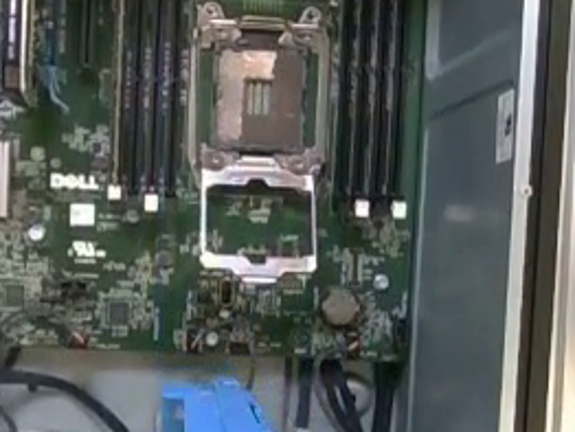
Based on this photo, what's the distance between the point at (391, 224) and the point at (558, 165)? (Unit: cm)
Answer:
15.3 cm.
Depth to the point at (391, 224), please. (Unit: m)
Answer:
0.514 m.
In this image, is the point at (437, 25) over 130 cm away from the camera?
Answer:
No.
